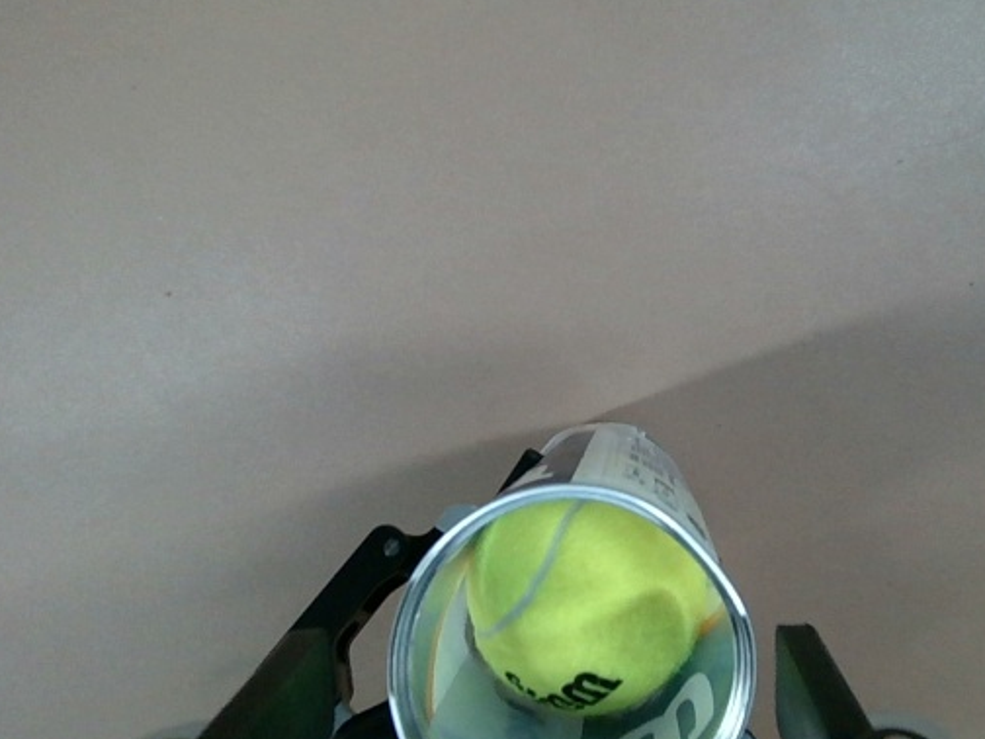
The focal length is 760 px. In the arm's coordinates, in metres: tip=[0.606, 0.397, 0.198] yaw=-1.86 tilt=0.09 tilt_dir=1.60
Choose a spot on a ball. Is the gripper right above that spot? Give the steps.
Ball: pixel (589, 605)
Spot straight below the gripper: (568, 591)
Gap right in the image: about 0.005 m
Gap up in the image: about -0.004 m
Image right, in the arm's axes = (cos(yaw), sin(yaw)) = (cos(-1.86), sin(-1.86)) = (-0.285, -0.958)
Image up, in the arm's axes = (-sin(yaw), cos(yaw)) = (0.958, -0.285)
Move = gap right * image right + gap up * image up = 0.005 * (-0.285, -0.958) + (-0.004) * (0.958, -0.285) = (-0.005, -0.004) m
Target = tip + move = (0.606, 0.397) + (-0.005, -0.004) = (0.601, 0.393) m
Length of the move = sqrt((-0.005)^2 + (-0.004)^2) = 0.006 m
Lined up (within 0.02 m)? 0.006 < 0.02, so yes
